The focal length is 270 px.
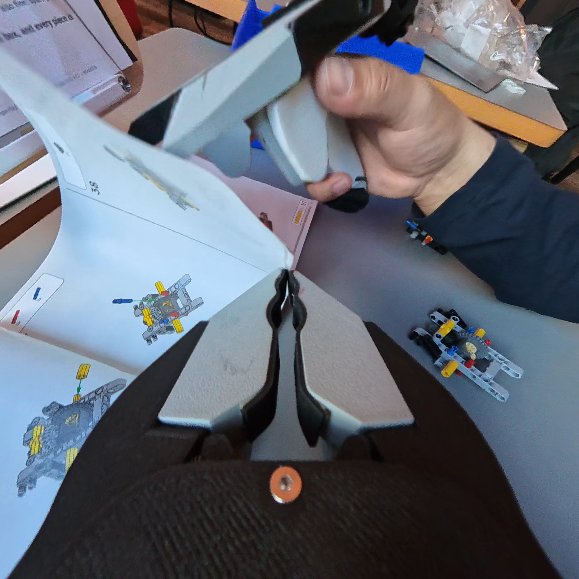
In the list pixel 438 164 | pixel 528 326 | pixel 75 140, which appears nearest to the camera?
pixel 75 140

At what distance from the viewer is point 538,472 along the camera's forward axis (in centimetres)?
21.7

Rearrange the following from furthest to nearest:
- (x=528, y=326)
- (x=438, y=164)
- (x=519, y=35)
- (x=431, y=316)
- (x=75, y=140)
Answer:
(x=519, y=35) > (x=528, y=326) > (x=431, y=316) > (x=438, y=164) > (x=75, y=140)

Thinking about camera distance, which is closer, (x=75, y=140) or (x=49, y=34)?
(x=75, y=140)

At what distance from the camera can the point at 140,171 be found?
0.12 metres

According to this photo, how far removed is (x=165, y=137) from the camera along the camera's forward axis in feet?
0.31

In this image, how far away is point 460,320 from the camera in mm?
269

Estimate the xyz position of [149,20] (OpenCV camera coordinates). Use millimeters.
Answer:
(-1096, -2095, 2154)

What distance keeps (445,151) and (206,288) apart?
0.663ft

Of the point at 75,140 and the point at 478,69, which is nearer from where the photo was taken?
the point at 75,140

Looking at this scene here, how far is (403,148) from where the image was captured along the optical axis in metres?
0.16

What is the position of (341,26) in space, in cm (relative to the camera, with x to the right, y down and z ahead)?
(2.0, -10.2, 10.8)

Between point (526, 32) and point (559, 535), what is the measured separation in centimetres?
74.5

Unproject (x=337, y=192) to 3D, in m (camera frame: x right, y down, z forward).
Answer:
(0.033, -0.068, 0.191)

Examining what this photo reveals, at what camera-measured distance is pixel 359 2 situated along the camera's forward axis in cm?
11.1

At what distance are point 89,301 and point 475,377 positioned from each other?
1.067ft

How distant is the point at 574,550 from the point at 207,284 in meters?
0.35

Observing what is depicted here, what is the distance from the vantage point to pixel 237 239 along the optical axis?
0.14 metres

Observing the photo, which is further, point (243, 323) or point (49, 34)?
point (49, 34)

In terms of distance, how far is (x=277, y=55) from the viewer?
0.10 m

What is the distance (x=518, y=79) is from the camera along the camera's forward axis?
1.864ft

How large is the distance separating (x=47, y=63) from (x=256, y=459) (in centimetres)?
33.8

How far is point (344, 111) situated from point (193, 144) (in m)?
0.08
